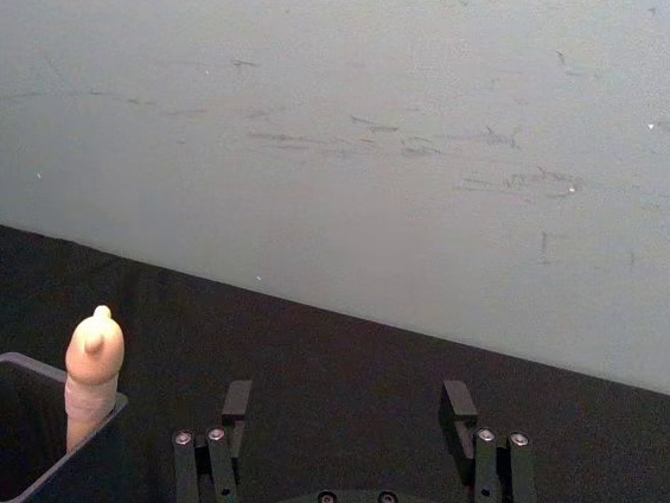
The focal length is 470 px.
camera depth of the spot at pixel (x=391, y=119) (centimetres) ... 37.2
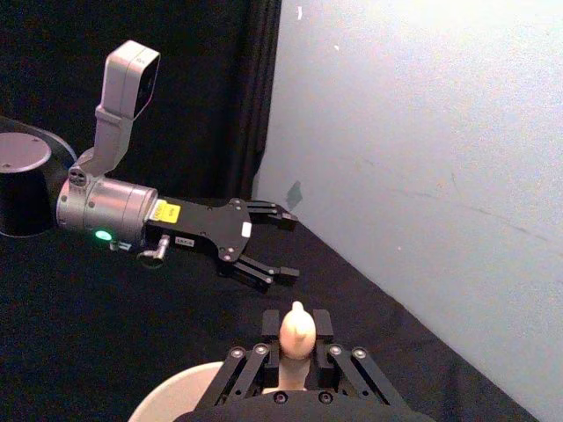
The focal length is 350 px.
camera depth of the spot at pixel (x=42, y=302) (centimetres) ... 39.3
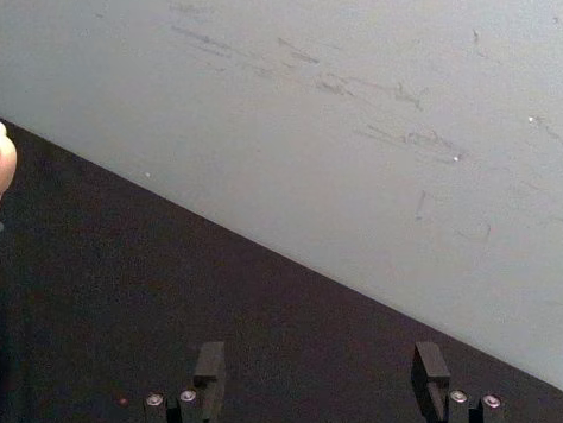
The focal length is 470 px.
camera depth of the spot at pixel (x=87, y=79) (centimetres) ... 46.0
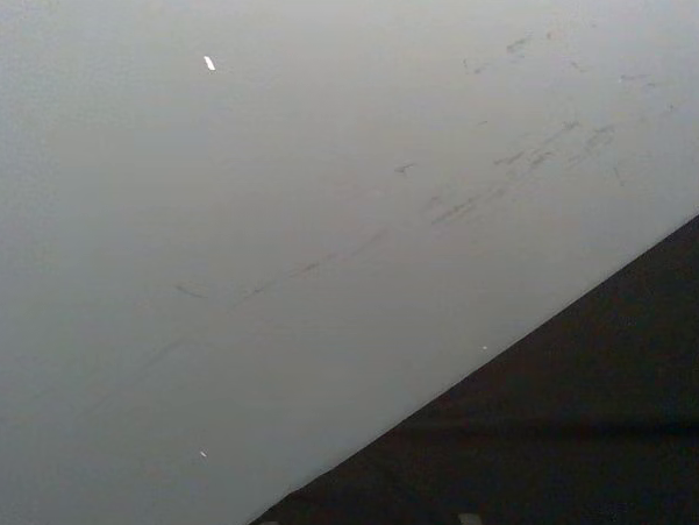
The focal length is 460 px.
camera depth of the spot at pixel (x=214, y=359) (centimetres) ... 38.9
